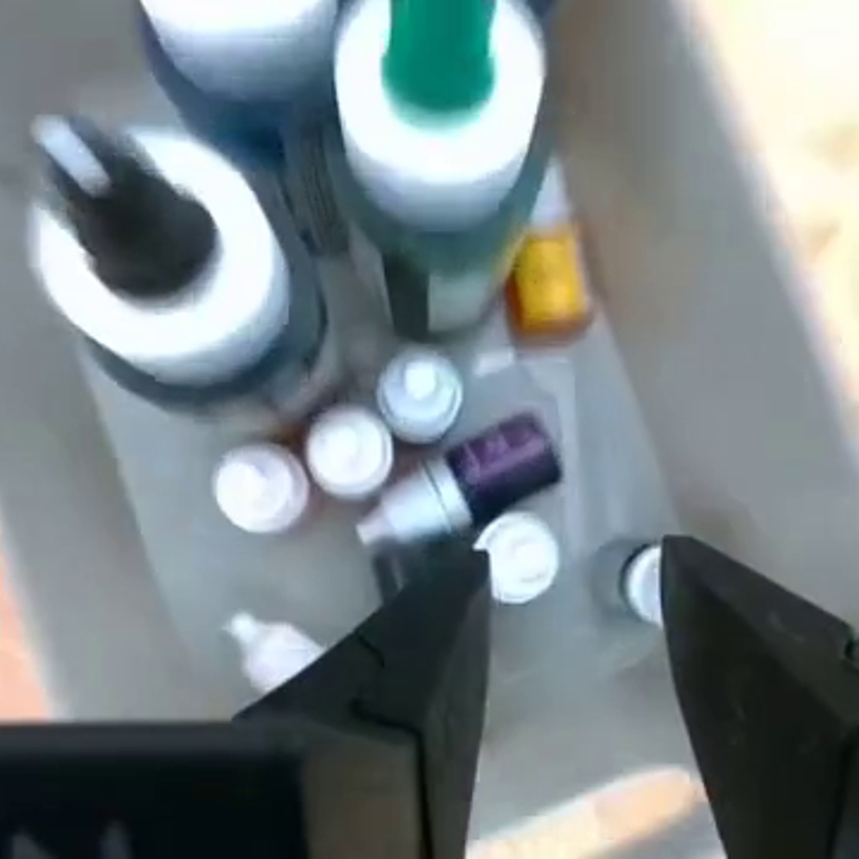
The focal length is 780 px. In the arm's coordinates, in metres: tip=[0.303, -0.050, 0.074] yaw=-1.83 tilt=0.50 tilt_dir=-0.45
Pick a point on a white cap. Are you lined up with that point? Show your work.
White cap: pixel (516, 540)
Spot straight below the gripper: (524, 555)
Offset right in the picture ≈ -0.002 m
Offset up in the picture ≈ 0.003 m
Picture right, in the arm's axes = (cos(yaw), sin(yaw)) = (cos(-1.83), sin(-1.83)) = (-0.256, -0.967)
Picture up, in the arm's axes = (-sin(yaw), cos(yaw)) = (0.967, -0.256)
Move = offset right · picture right + offset up · picture up = -0.002 · (-0.256, -0.967) + 0.003 · (0.967, -0.256) = (0.003, 0.001) m
New position = tip + move = (0.303, -0.050) + (0.003, 0.001) = (0.306, -0.049) m
Length of the move = √(0.003² + 0.001²) = 0.003 m
Lined up (within 0.02 m)? 0.003 < 0.02, so yes
